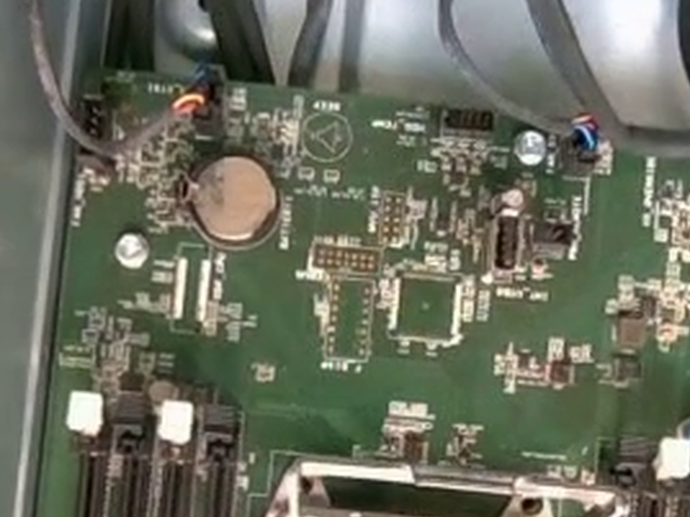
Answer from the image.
Prompt: Depth estimate for the cpu cover at (428, 507), please. In inches, please.
Response: 9.5 inches

Prompt: camera to the spot at (341, 320) distance pls
In inches, please.
Response: 9.8 inches

Prompt: What distance separates the spot at (150, 302) from the camera, in inches?
Response: 9.9 inches

Prompt: What's the distance from my viewpoint to the spot at (181, 327), in inches?
Response: 9.8 inches

Prompt: How far away does the spot at (655, 19) sit from the point where this was shot, in inches?
Response: 10.9 inches

